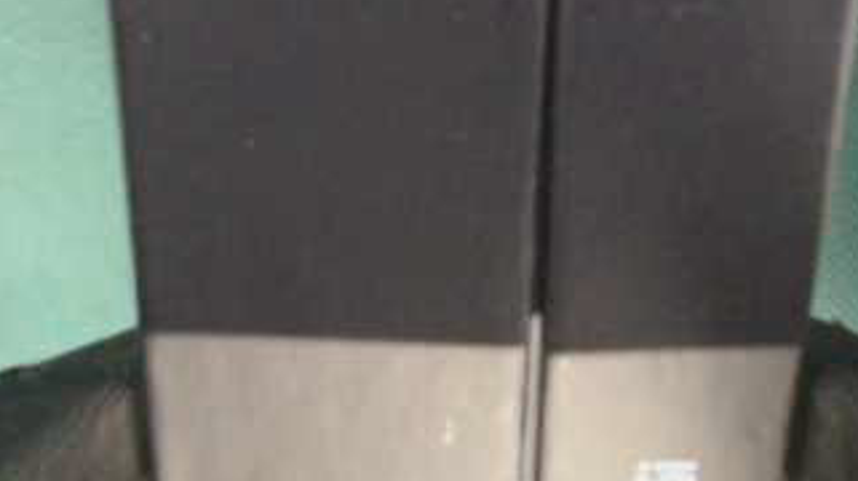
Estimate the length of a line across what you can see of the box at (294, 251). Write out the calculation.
True size ~ 2.8 cm
Opposite edges: (137, 251), (533, 251)
Size in pixels = 533 - 137 = 396 px
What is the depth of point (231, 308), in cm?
12.4
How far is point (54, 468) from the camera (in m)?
0.120
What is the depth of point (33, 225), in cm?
25.5
